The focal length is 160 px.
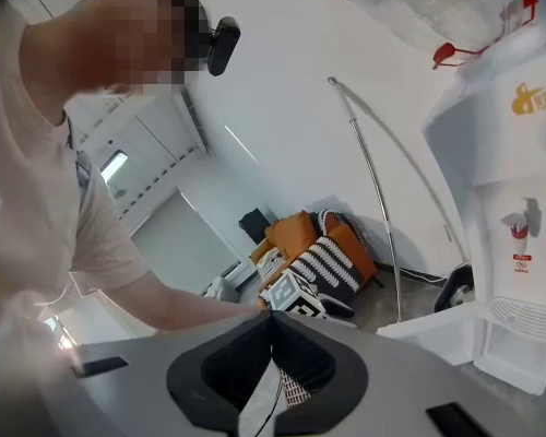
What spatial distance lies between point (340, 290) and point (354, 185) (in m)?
0.547

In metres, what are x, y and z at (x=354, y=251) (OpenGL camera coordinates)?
(0.462, -0.184, -0.869)

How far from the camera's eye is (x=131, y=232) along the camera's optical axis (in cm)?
297.1

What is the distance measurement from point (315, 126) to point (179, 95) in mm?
2006

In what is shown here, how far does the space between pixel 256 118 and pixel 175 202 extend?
9.935 feet

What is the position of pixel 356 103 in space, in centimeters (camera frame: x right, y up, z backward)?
(27.6, 38.9, -46.3)

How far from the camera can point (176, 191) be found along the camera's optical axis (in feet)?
10.832

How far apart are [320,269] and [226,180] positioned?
2.904m

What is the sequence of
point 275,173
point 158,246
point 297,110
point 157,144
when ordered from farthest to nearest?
point 158,246 > point 157,144 > point 275,173 > point 297,110

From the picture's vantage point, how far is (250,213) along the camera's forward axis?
107.98 inches

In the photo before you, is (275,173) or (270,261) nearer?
(275,173)

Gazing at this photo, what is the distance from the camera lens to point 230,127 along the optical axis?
5.117ft

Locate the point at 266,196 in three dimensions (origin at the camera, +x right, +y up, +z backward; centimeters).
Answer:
(-8.5, 32.0, -234.5)

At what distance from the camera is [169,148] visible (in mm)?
2604

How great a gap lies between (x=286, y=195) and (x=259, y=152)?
0.502 meters

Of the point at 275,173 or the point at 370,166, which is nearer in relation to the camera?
the point at 370,166

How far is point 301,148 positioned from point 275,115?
0.795ft

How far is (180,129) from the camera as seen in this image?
243.3cm

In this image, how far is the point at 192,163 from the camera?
10.590 ft

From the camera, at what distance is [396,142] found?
44.2 cm

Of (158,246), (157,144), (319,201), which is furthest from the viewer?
(158,246)

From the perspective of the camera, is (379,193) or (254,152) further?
(254,152)

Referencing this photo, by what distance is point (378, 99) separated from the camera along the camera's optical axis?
1.293ft
